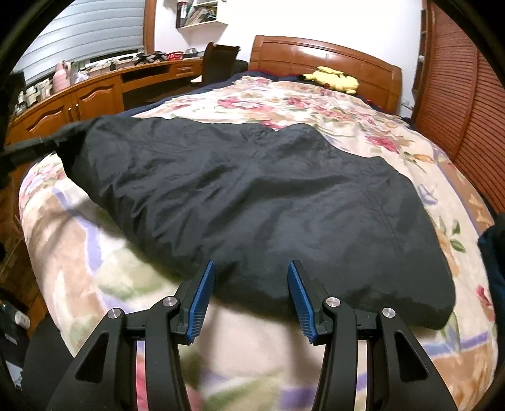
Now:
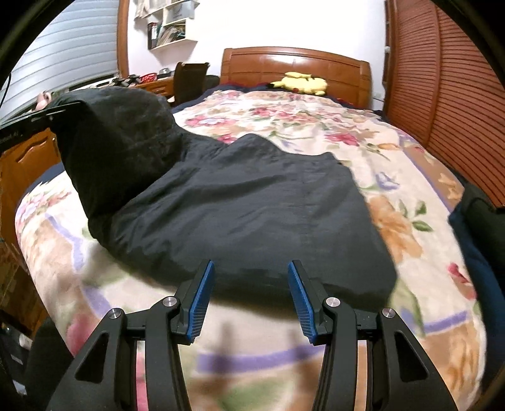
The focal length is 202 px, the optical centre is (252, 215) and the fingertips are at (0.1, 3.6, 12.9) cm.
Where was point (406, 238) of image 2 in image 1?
[448, 256]
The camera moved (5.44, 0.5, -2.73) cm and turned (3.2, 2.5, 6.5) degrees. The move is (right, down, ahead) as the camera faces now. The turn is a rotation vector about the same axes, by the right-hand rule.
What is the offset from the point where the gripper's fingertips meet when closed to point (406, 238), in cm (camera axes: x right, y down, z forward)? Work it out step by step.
Match in image 1: (448, 256)
Lens distortion: too large to triangulate
Depth ≈ 18.8 cm
Right of the camera ≈ 18.5 cm
Down from the camera ≈ 2.8 cm
Offset = (right, down, depth) − fingertips = (18.5, 2.8, 18.8) − (0.1, 3.6, 12.9) = (18.4, -0.8, 5.9) cm
Between the fingers? no
